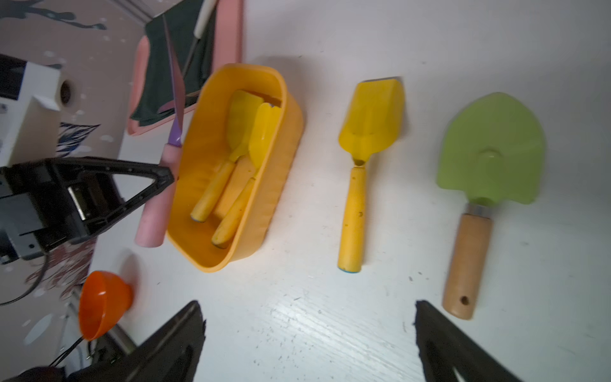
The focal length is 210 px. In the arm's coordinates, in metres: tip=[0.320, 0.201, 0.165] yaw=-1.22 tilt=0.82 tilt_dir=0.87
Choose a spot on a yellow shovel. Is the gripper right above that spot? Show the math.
Yellow shovel: pixel (374, 118)
Going straight down, the gripper lands at: (374, 271)
Offset right in the image ≈ 0.014 m
Offset up in the image ≈ 0.146 m
Image right, in the arm's axes = (cos(yaw), sin(yaw)) = (cos(-1.22), sin(-1.22)) = (0.344, -0.939)
Image up, in the arm's axes = (-sin(yaw), cos(yaw)) = (0.939, 0.344)
Move = offset right · image right + offset up · image up = 0.014 · (0.344, -0.939) + 0.146 · (0.939, 0.344) = (0.142, 0.037) m
New position = tip + move = (0.320, 0.201) + (0.142, 0.037) = (0.462, 0.238) m
Distance to move = √(0.142² + 0.037²) = 0.147 m
Lined up (within 0.02 m)? 0.147 ≥ 0.02, so no
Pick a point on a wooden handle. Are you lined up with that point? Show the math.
Wooden handle: pixel (461, 292)
Going straight down, the gripper lands at: (374, 271)
Offset right in the image ≈ 0.072 m
Offset up in the image ≈ -0.007 m
Image right, in the arm's axes = (cos(yaw), sin(yaw)) = (cos(-1.22), sin(-1.22)) = (0.344, -0.939)
Image up, in the arm's axes = (-sin(yaw), cos(yaw)) = (0.939, 0.344)
Move = offset right · image right + offset up · image up = 0.072 · (0.344, -0.939) + (-0.007) · (0.939, 0.344) = (0.018, -0.070) m
New position = tip + move = (0.320, 0.201) + (0.018, -0.070) = (0.338, 0.131) m
Distance to move = √(0.018² + (-0.070)²) = 0.072 m
Lined up (within 0.02 m)? 0.072 ≥ 0.02, so no
